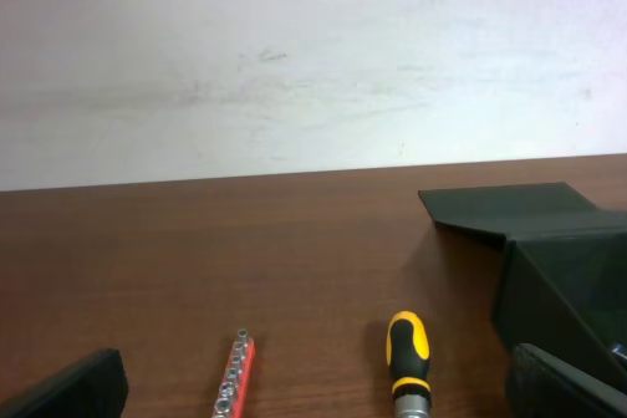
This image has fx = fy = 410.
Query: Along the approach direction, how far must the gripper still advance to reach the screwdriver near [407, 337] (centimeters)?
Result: Roughly 15.3 cm.
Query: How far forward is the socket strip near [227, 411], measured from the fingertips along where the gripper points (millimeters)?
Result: Roughly 105 mm.
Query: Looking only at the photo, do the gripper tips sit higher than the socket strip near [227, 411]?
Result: Yes.
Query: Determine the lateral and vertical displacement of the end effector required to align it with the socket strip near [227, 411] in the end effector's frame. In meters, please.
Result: 0.057 m to the left and 0.144 m down.
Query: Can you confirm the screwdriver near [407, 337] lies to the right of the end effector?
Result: Yes.
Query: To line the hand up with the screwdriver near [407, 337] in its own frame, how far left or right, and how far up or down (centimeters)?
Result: 6.4 cm to the right and 12.7 cm down.
